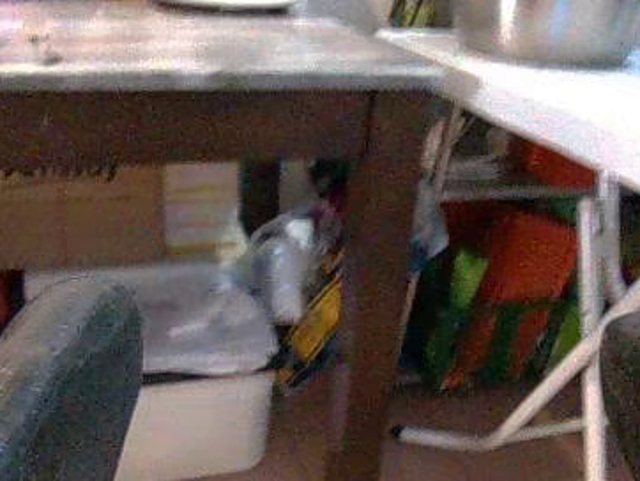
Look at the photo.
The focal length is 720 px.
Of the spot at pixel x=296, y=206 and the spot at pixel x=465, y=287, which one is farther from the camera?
spot at pixel x=296, y=206
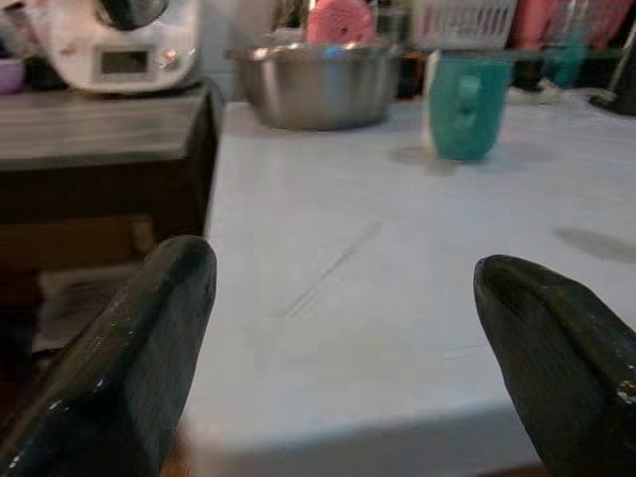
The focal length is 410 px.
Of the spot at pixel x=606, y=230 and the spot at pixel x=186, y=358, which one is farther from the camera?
spot at pixel x=606, y=230
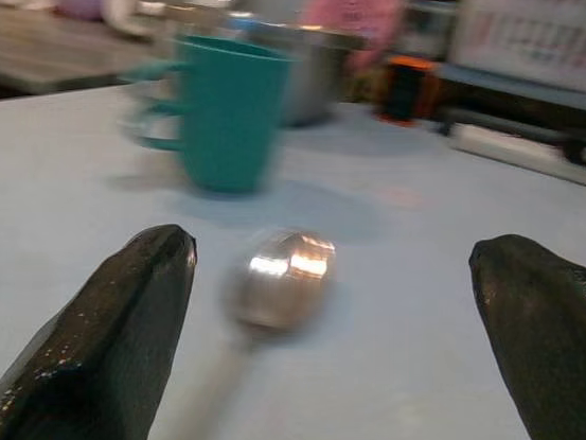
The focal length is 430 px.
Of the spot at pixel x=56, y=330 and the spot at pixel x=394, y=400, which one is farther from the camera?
spot at pixel x=394, y=400
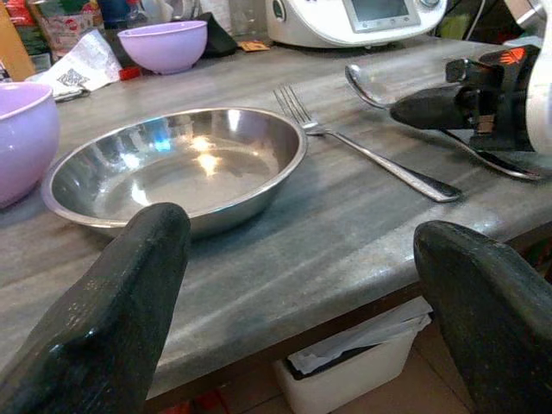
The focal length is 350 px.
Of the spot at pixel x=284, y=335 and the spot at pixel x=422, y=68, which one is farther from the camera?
spot at pixel x=422, y=68
